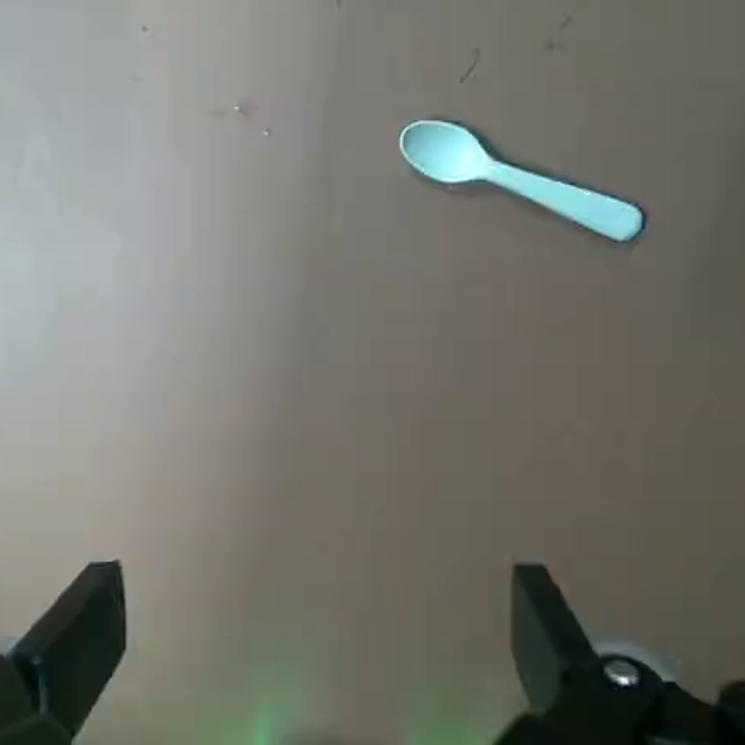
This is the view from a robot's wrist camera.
the spoon seen at (442, 150) left/right of gripper ... right
fingertips to the spoon seen at (442, 150) along approach axis (mm) ... 260
the spoon seen at (442, 150) up/down from approach axis (gripper frame) (mm) ... up 141
